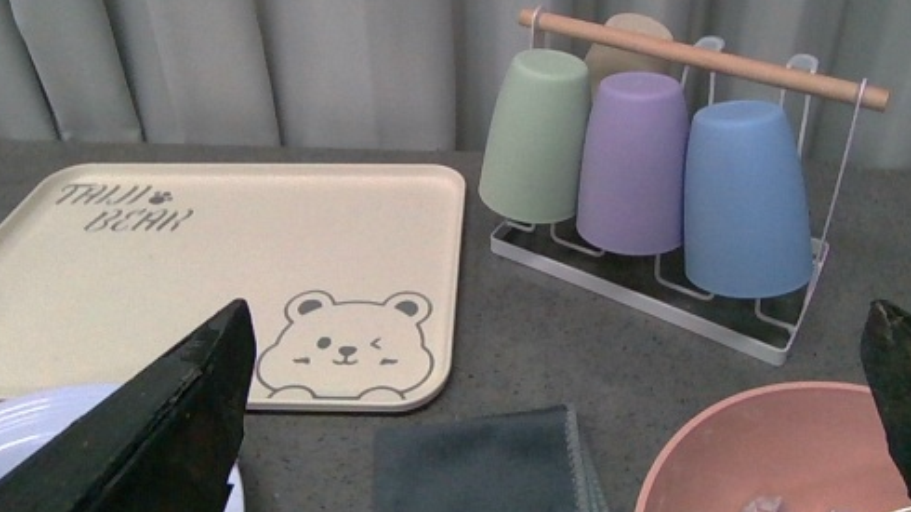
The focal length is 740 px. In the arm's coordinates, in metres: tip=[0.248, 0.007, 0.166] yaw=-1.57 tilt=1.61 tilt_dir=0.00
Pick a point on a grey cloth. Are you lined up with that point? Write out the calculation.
Grey cloth: pixel (488, 501)
Spot straight below the gripper: below the image
Offset right in the image: about -0.014 m
Offset up in the image: about 0.174 m
Image right, in the arm's axes = (cos(yaw), sin(yaw)) = (cos(-1.57), sin(-1.57)) = (0.001, -1.000)
Image up, in the arm's axes = (-sin(yaw), cos(yaw)) = (1.000, 0.001)
Move = offset right * image right + offset up * image up = -0.014 * (0.001, -1.000) + 0.174 * (1.000, 0.001) = (0.174, 0.014) m
Goal = tip + move = (0.248, 0.007) + (0.174, 0.014) = (0.422, 0.021) m
Length of the move = sqrt(0.174^2 + 0.014^2) = 0.175 m
Lined up (within 0.02 m)? 0.175 >= 0.02, so no
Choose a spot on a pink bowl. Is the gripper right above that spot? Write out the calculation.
Pink bowl: pixel (805, 442)
Spot straight below the gripper: below the image
Offset right in the image: about 0.135 m
Offset up in the image: about 0.162 m
Image right, in the arm's axes = (cos(yaw), sin(yaw)) = (cos(-1.57), sin(-1.57)) = (0.001, -1.000)
Image up, in the arm's axes = (-sin(yaw), cos(yaw)) = (1.000, 0.001)
Move = offset right * image right + offset up * image up = 0.135 * (0.001, -1.000) + 0.162 * (1.000, 0.001) = (0.162, -0.135) m
Goal = tip + move = (0.248, 0.007) + (0.162, -0.135) = (0.410, -0.128) m
Length of the move = sqrt(0.162^2 + (-0.135)^2) = 0.211 m
Lined up (within 0.02 m)? 0.211 >= 0.02, so no
